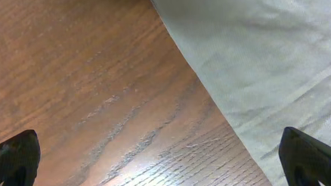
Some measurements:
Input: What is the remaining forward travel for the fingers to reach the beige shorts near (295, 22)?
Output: ~0.109 m
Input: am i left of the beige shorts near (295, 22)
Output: yes
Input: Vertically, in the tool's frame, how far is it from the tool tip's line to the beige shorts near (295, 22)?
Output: 0.019 m up
